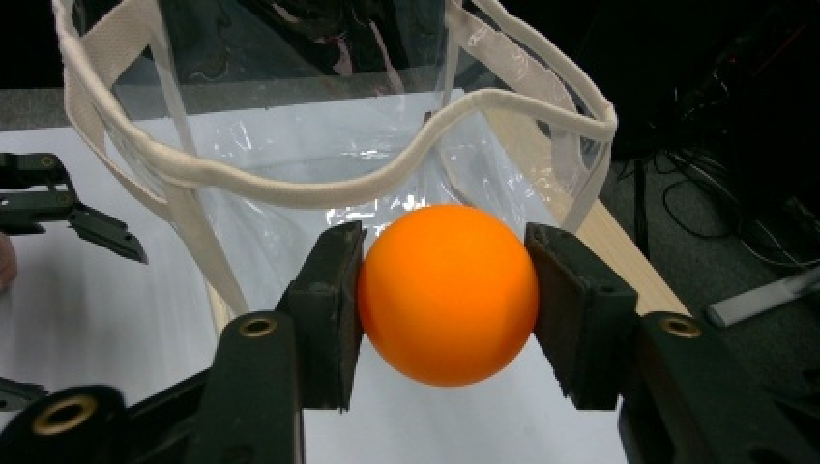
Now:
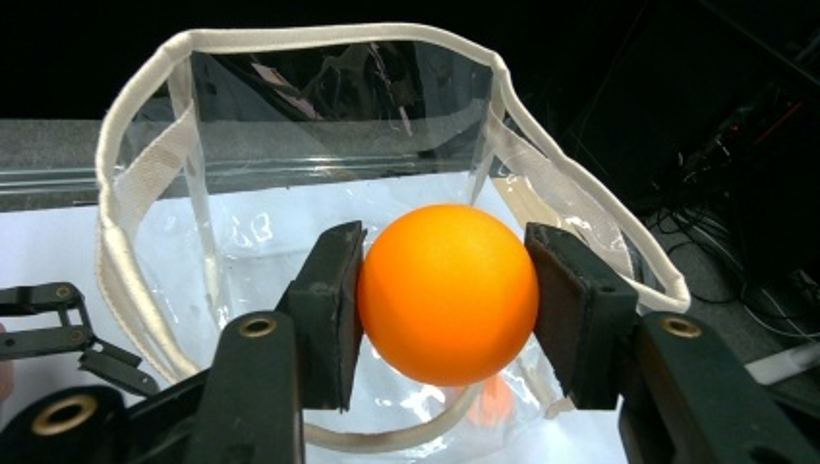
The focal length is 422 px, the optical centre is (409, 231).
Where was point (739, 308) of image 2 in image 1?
[735, 242]
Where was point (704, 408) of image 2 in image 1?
on the gripper
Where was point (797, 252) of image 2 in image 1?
[793, 181]
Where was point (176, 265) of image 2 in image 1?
hidden
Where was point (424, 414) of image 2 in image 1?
hidden
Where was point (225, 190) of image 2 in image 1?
[202, 110]
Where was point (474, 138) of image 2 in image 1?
[440, 32]
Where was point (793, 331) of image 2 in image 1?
[788, 261]
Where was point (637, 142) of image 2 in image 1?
[631, 79]
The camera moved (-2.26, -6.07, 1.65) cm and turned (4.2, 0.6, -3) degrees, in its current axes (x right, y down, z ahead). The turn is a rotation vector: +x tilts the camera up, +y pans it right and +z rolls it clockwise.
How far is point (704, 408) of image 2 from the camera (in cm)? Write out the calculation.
Same point in image 1: it moves with the camera, so can't triangulate
Depth ≈ 5.0 cm
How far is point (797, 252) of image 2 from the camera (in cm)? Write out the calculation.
Same point in image 1: (793, 181)
Lens distortion: small
Without the rotation = (793, 181) rotated by (-4.2, -0.6, 3) degrees = (785, 232)
Disparity in y = 232 − 252 = -20 px
Pixels from centre = 232 − 231 = 1 px
Depth = (focal length × move down − pixels from centre × move ahead) ÷ disparity = (422 × (-6.07) − 1 × 1.65) ÷ (-20) = (-2561.54 − 1.65) ÷ (-20) = -2563.19 ÷ (-20) = 128.2 cm
